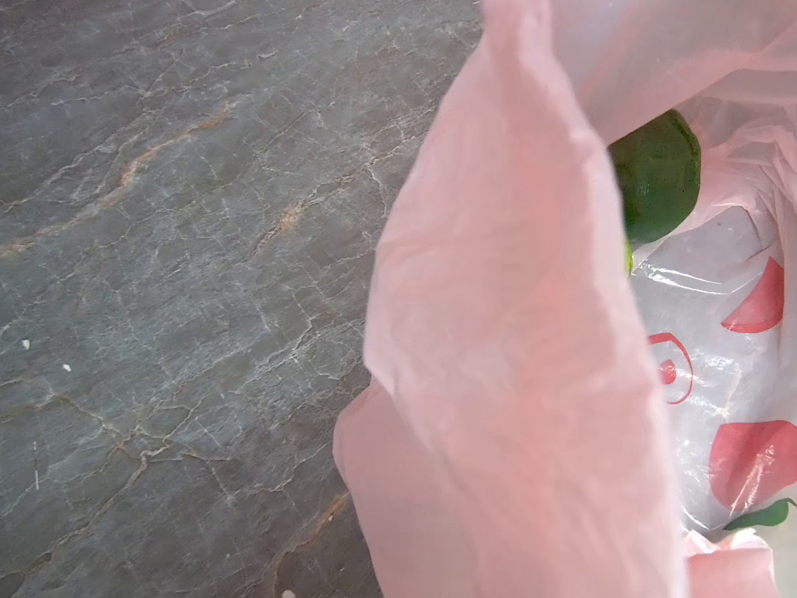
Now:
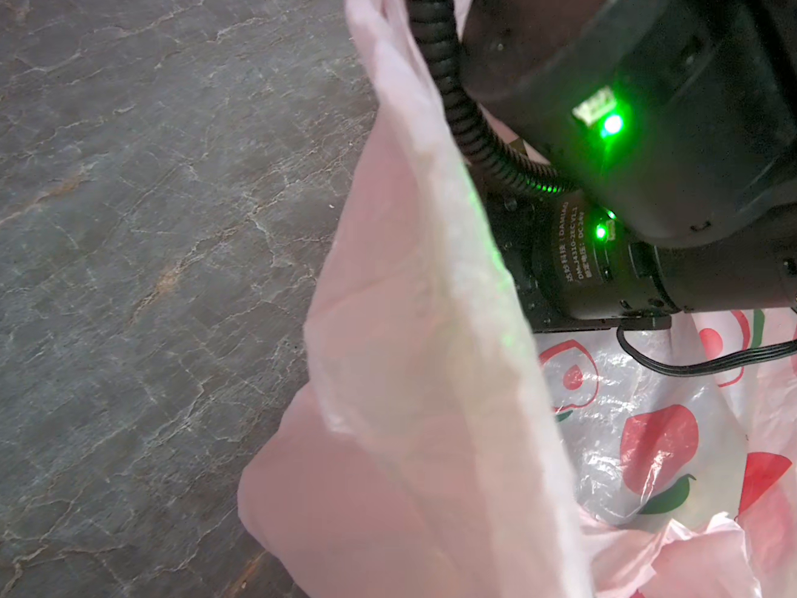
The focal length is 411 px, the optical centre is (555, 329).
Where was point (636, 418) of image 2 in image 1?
[731, 426]
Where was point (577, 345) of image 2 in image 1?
[673, 339]
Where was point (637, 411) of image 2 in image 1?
[732, 419]
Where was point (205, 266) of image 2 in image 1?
[323, 209]
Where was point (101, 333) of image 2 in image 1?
[229, 259]
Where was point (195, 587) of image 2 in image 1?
[288, 511]
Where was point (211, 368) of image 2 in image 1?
[320, 306]
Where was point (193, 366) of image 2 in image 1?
[304, 302]
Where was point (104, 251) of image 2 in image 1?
[238, 184]
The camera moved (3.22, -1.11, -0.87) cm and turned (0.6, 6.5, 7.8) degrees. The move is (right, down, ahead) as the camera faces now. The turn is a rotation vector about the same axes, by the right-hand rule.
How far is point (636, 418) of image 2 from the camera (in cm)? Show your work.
In image 1: (731, 426)
Lens distortion: small
With the camera's turn undone = (731, 426) rotated by (-0.6, -6.5, -7.8) degrees = (690, 406)
Shift in x = 690 − 636 = 54 px
Pixels from centre = 690 − 555 = 135 px
Depth = (focal length × move right − pixels from centre × move ahead) / shift = (411 × 3.22 − 135 × (-0.87)) / 54 = (1323.42 − (-117.45)) / 54 = 1440.87 / 54 = 26.7 cm
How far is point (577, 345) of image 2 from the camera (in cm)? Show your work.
In image 1: (673, 339)
Lens distortion: small
With the camera's turn undone = (673, 339) rotated by (-0.6, -6.5, -7.8) degrees = (625, 330)
Shift in x = 625 − 577 = 48 px
Pixels from centre = 625 − 555 = 70 px
Depth = (focal length × move right − pixels from centre × move ahead) / shift = (411 × 3.22 − 70 × (-0.87)) / 48 = (1323.42 − (-60.9)) / 48 = 1384.32 / 48 = 28.8 cm
